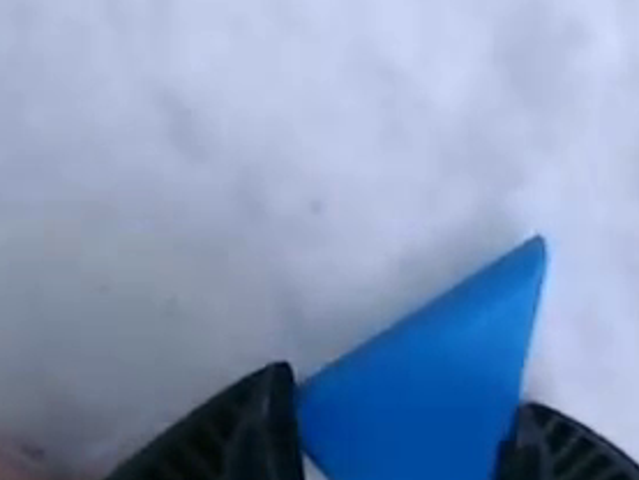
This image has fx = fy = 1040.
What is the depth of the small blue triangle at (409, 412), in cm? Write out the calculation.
True size: about 2.3 cm
Endpoints: (303, 387), (505, 435)
Size in the image = sqrt((505 - 303)^2 + (435 - 387)^2) = 208 px
Distance = focal length * true size / size in the image = 1040 * 2.3 / 208 = 11.5 cm
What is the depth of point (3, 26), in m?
0.104
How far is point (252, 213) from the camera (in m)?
0.111
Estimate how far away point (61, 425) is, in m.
0.122
